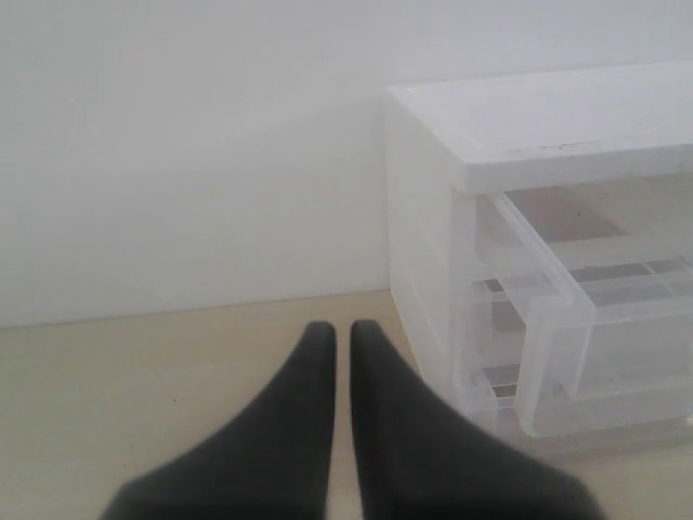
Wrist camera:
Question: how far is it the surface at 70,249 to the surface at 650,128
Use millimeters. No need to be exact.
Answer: ~546 mm.

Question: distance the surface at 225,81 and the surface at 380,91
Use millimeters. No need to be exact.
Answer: ~148 mm.

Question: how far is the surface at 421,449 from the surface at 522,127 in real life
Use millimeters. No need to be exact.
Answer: ~338 mm.

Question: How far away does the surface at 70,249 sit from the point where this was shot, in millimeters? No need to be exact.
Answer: ~573 mm.

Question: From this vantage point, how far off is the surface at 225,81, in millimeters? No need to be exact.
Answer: ~503 mm.

